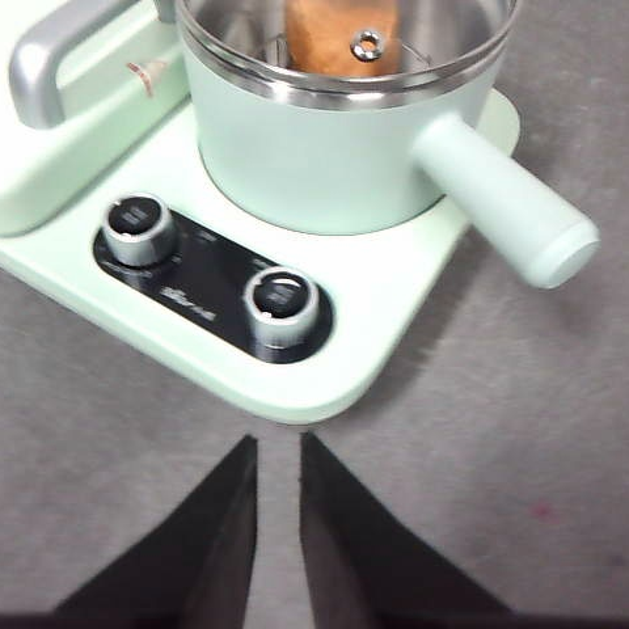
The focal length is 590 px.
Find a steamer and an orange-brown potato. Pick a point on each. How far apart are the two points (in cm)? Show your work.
Steamer: at (332, 157), depth ≈ 26.5 cm
Orange-brown potato: at (325, 32), depth ≈ 29.0 cm
Difference across the image ≈ 6.8 cm
Depth difference = 29.0 - 26.5 = 2.5 cm
Straight-line distance = √(difference across the image² + depth difference²) = √(6.8² + 2.5²) = 7.2 cm
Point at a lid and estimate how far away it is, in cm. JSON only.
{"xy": [371, 45], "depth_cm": 28.5}
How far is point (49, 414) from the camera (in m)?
0.314
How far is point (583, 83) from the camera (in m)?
0.467
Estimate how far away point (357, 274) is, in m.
0.296
